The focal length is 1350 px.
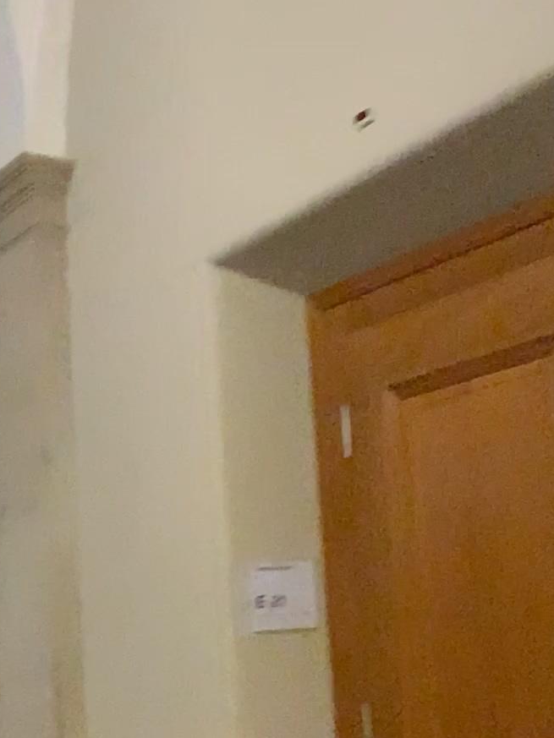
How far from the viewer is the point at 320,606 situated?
401cm

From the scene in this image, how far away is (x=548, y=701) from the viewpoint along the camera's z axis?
129 inches

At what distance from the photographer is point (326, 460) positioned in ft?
13.3

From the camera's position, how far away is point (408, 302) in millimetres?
3847

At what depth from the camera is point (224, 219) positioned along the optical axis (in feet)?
13.3

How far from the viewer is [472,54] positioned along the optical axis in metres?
3.21

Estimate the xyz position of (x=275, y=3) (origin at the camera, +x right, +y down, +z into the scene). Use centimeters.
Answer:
(-1, -102, 391)

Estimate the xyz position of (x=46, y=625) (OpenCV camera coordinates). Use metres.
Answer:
(-0.83, 0.92, 4.78)

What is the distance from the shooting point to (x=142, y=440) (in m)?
4.39

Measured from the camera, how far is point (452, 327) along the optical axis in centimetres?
367

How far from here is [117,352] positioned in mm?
4586

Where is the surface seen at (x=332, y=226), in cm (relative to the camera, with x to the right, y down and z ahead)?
(15, -39, 379)
